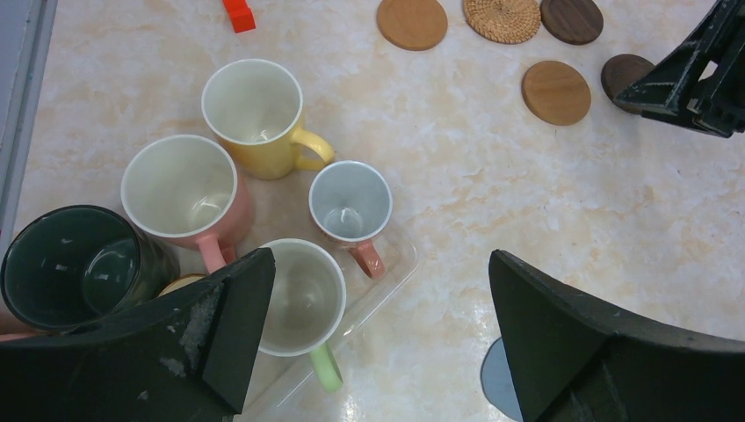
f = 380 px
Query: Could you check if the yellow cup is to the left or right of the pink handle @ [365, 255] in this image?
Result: left
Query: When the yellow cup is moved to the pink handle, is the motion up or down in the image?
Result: down
